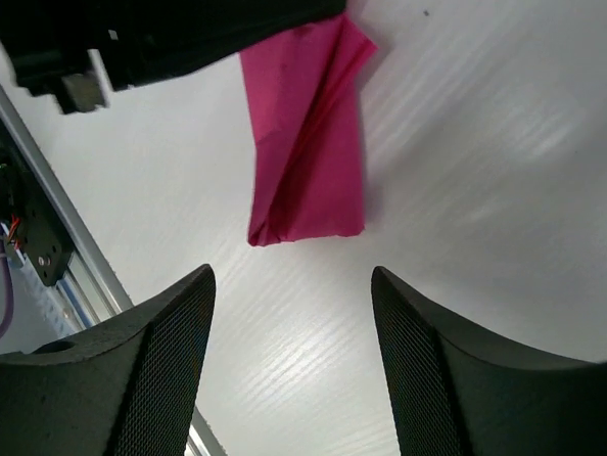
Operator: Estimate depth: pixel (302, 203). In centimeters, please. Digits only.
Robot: 18.1
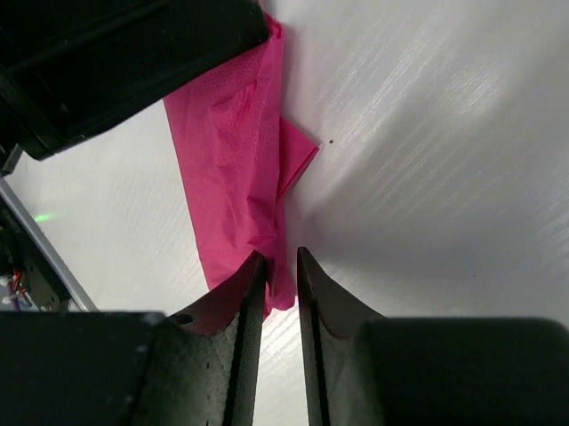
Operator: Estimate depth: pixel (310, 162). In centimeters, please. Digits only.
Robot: 13.9
